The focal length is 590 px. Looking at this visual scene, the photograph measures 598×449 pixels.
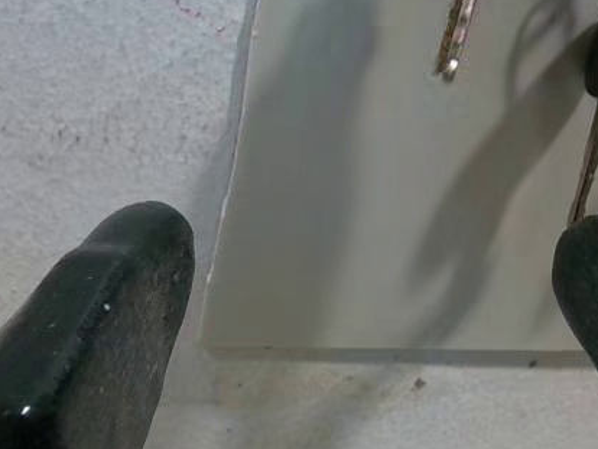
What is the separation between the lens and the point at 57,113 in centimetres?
16.8

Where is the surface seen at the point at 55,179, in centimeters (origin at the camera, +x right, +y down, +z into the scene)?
(-7.1, -1.3, 17.5)

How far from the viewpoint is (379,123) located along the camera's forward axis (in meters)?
0.186

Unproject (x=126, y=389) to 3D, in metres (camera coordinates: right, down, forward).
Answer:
(-0.021, 0.020, 0.075)

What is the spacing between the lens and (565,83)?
0.193m

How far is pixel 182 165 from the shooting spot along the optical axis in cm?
18.1

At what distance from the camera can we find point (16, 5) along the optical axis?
154mm

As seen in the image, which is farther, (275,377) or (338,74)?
(275,377)

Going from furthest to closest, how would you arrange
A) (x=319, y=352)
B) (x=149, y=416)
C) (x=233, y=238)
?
1. (x=319, y=352)
2. (x=233, y=238)
3. (x=149, y=416)

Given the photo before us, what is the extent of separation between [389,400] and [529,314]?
6.8cm

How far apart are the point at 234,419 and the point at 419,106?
136mm

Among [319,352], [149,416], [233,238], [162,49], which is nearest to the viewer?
[149,416]

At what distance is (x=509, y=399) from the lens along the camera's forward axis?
0.851 ft

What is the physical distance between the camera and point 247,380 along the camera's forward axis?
223mm

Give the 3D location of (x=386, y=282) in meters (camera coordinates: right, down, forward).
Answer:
(0.032, 0.021, 0.214)

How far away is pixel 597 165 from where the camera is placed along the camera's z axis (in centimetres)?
20.9

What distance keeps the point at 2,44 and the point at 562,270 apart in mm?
148

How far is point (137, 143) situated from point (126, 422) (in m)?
0.114

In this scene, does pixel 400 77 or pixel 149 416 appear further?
pixel 400 77

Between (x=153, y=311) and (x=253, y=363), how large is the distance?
0.141 meters

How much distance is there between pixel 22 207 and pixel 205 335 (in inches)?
2.88

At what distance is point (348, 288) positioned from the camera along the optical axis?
0.695 ft

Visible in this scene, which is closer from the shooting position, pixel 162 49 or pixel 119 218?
pixel 119 218
